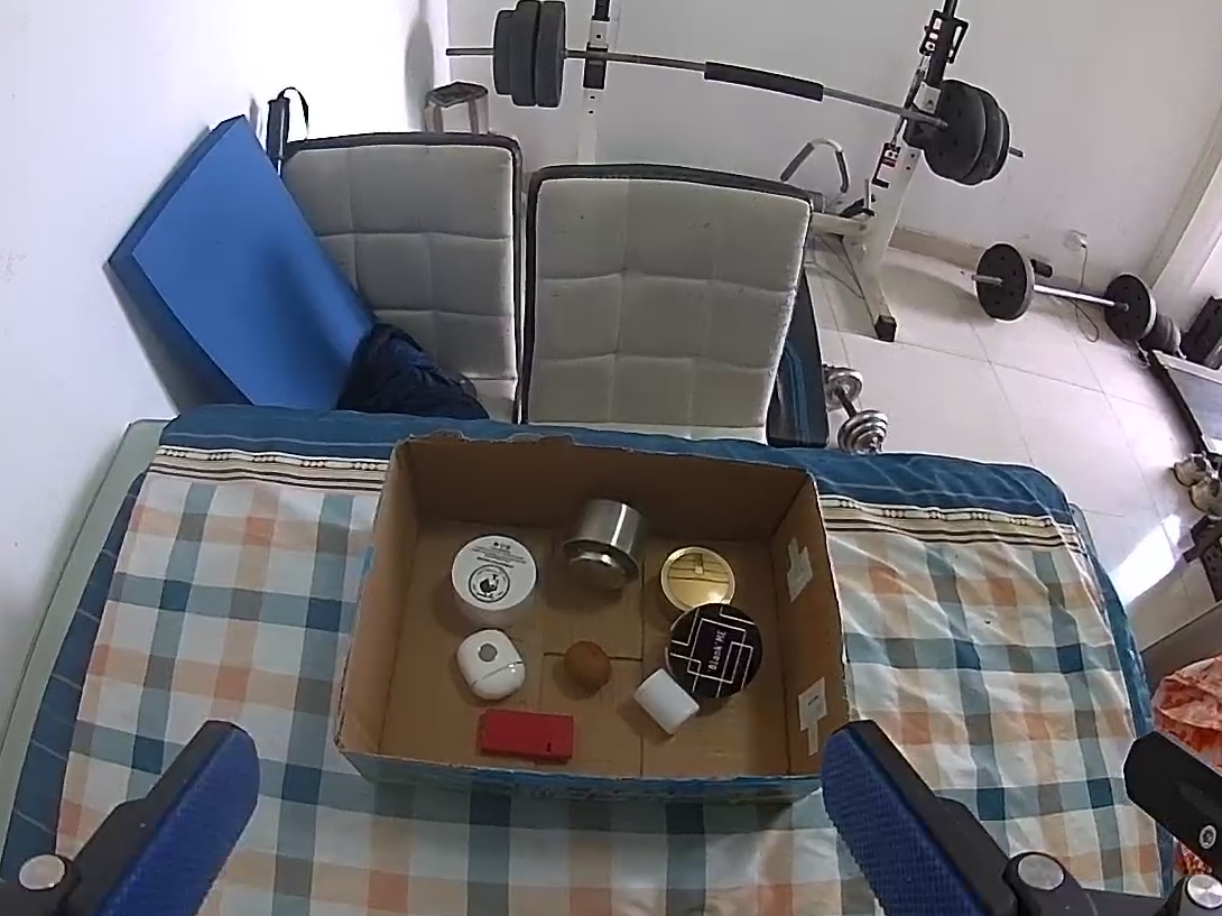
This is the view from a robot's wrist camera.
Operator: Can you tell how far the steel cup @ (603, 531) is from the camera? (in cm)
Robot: Maybe 54.4 cm.
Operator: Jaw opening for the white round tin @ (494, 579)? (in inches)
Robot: Best guess: 2.6 in.
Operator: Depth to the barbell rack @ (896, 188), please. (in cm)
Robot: Its depth is about 178.9 cm.
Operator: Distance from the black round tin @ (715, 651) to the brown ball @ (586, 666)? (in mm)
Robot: roughly 101 mm
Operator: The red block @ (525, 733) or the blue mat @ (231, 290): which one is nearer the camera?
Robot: The closer one is the red block.
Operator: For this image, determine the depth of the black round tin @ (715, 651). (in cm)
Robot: 50.9 cm from the camera.
